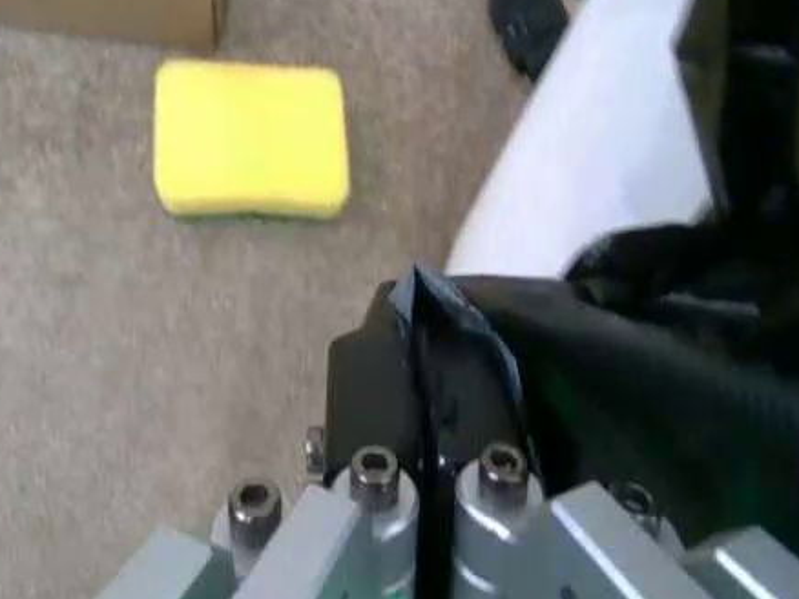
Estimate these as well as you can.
Query: Locate the yellow sponge and estimate the distance from the camera (metres). If something is missing from the image, reply "None".
Result: (252, 137), 0.349 meters
